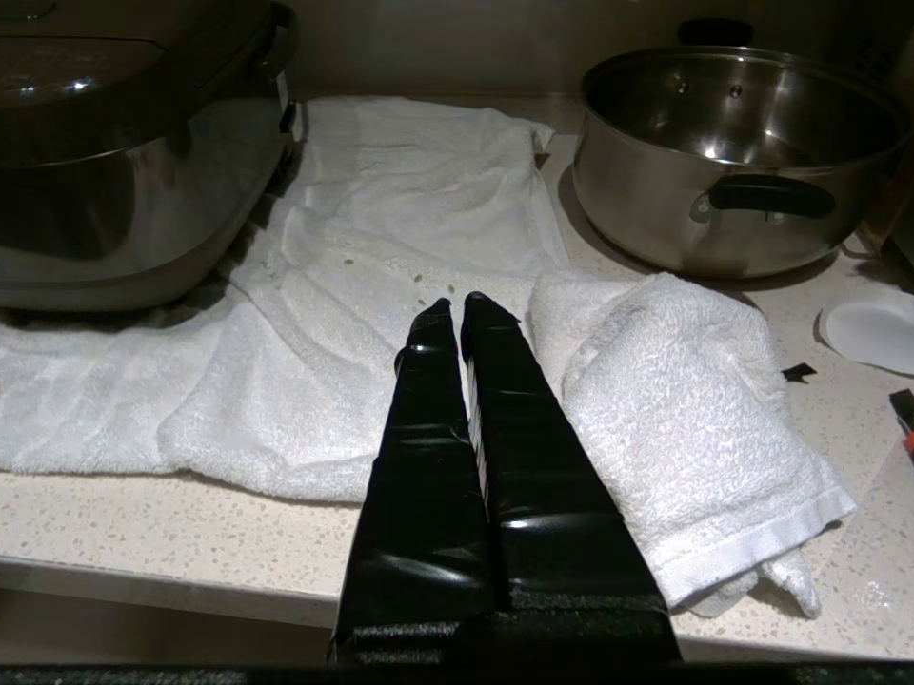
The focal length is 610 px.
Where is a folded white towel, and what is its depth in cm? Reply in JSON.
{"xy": [691, 419], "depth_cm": 32.0}
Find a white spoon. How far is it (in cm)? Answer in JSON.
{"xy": [906, 337], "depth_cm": 45.3}
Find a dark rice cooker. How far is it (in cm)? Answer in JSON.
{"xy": [43, 143], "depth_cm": 35.2}
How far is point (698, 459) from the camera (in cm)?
31.2
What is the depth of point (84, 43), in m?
0.372
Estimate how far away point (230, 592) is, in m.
0.332
